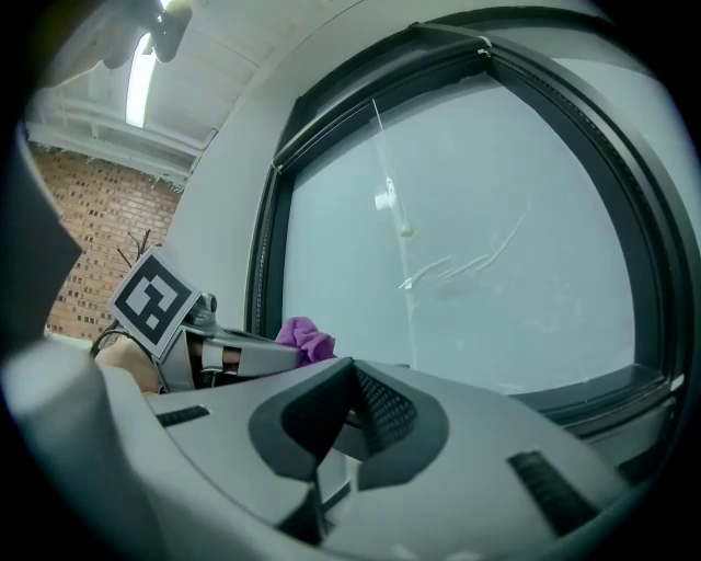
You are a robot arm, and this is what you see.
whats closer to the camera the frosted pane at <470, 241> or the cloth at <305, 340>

cloth

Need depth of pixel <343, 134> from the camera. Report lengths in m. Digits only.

0.445

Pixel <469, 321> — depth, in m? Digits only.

0.206

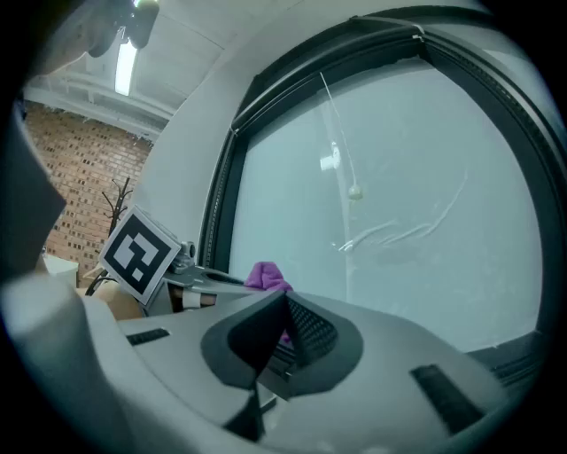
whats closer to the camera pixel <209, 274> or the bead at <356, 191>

pixel <209, 274>

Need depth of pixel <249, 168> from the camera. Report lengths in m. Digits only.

0.506

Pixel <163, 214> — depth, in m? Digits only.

0.375

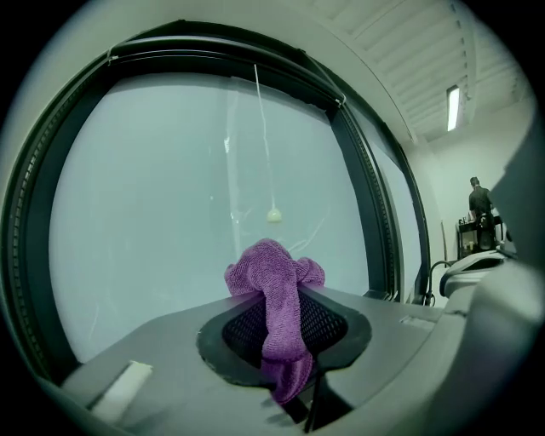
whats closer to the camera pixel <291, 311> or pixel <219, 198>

pixel <291, 311>

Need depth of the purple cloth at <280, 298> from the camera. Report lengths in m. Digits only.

0.088

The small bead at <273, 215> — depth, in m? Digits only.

0.233

